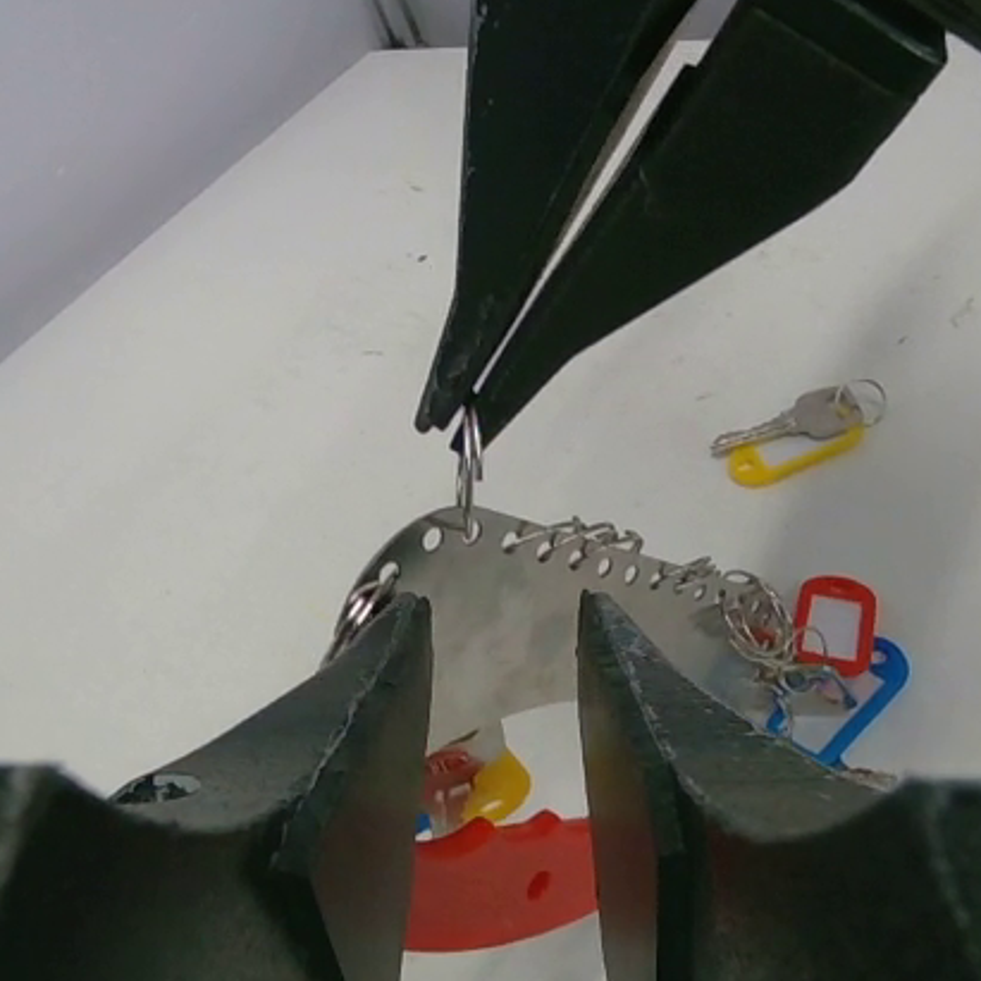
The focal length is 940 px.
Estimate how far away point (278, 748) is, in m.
0.084
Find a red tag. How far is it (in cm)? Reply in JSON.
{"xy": [836, 633], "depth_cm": 27.4}
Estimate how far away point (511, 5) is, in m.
0.107
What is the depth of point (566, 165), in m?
0.117
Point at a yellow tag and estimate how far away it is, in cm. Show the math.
Pixel: (502, 786)
Edges: (467, 819), (521, 765)
Size in the image = √((521 - 467)² + (819 - 765)²) = 76 px
Real size ≈ 1.5 cm
Depth = focal length × real size / size in the image = 940 × 1.5 / 76 = 18.6 cm
